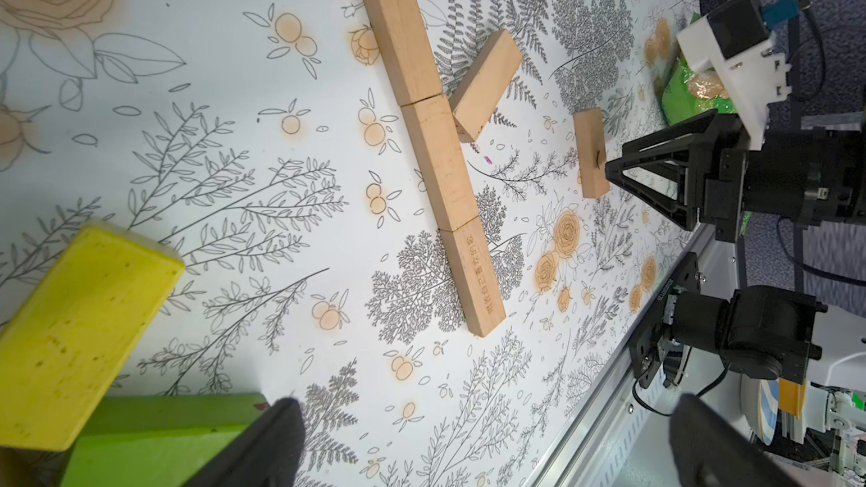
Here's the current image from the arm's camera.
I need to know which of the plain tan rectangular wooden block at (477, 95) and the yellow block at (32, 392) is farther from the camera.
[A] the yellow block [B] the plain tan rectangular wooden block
B
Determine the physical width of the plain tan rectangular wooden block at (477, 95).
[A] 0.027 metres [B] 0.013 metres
A
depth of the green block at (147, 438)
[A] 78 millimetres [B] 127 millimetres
B
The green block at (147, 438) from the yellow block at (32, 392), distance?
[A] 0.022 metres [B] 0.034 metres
B
